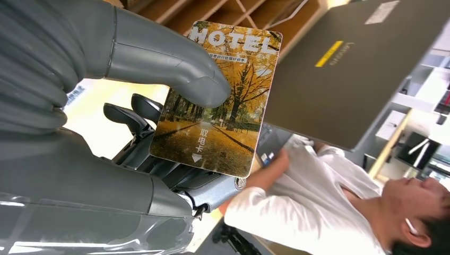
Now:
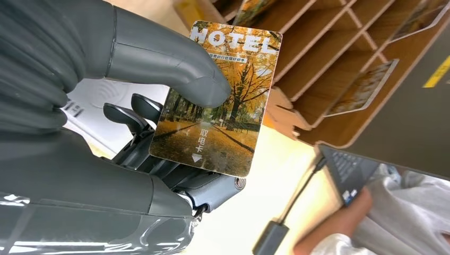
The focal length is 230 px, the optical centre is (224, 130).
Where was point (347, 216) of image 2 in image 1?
[265, 174]
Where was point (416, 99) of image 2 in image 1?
[308, 75]
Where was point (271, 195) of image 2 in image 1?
hidden
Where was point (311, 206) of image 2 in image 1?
hidden
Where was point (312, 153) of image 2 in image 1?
hidden
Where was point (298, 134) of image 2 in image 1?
hidden
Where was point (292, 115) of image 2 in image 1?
hidden
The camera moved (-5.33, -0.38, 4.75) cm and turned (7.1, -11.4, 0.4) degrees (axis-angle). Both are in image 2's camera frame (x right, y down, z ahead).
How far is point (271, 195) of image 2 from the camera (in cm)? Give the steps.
In image 1: hidden, so can't triangulate
Depth by eye ≈ 40.0 cm
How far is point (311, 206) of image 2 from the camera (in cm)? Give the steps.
In image 1: hidden, so can't triangulate
Depth by eye ≈ 48.5 cm
